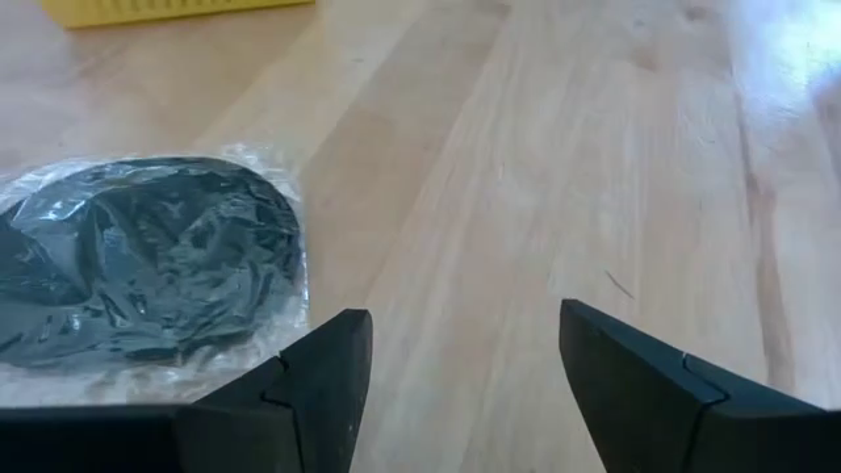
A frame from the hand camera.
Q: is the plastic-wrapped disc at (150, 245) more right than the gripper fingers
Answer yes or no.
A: no
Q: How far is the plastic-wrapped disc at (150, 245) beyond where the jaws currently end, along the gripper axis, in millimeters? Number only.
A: 35
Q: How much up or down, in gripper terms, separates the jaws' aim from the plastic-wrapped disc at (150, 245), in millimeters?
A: up 6
